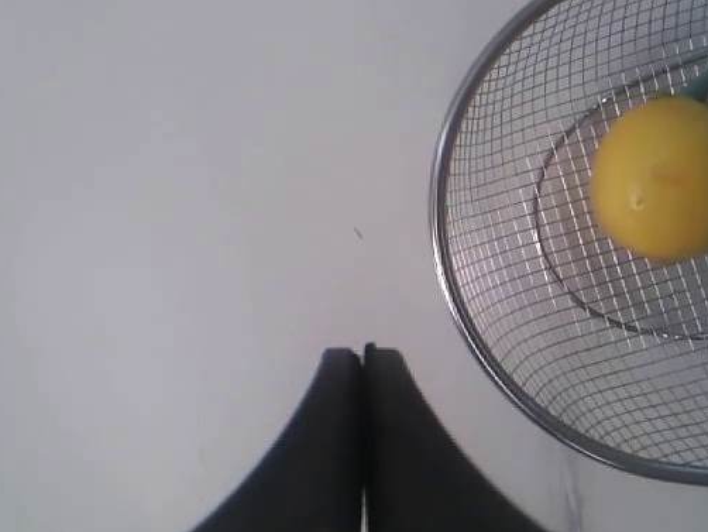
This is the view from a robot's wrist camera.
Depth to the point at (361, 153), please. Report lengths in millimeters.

316

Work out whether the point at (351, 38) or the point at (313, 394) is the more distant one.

point at (351, 38)

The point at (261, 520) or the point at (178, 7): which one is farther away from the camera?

point at (178, 7)

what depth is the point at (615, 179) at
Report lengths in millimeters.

260

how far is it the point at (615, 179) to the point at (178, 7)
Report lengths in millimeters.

209

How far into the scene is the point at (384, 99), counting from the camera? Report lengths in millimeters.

316

